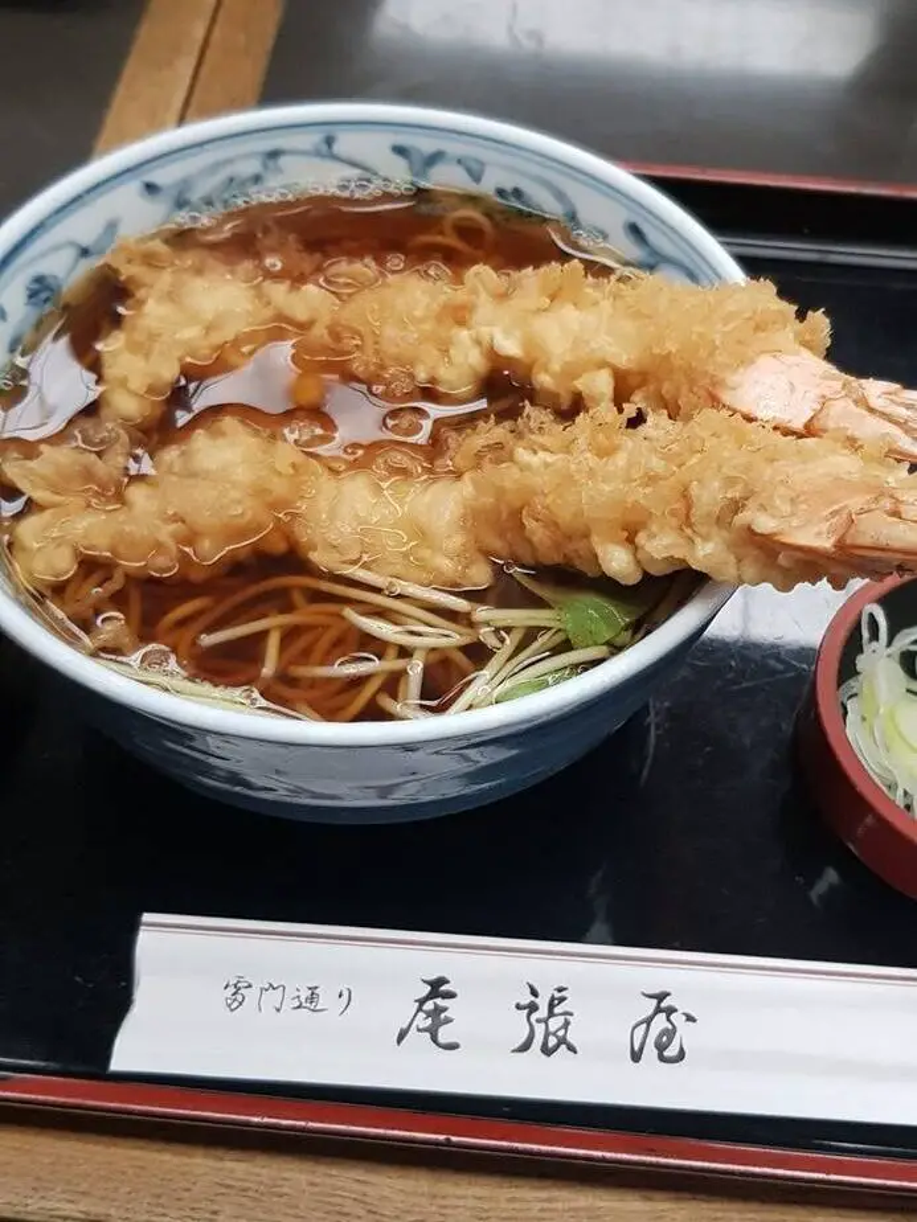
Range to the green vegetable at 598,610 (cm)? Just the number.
40.3
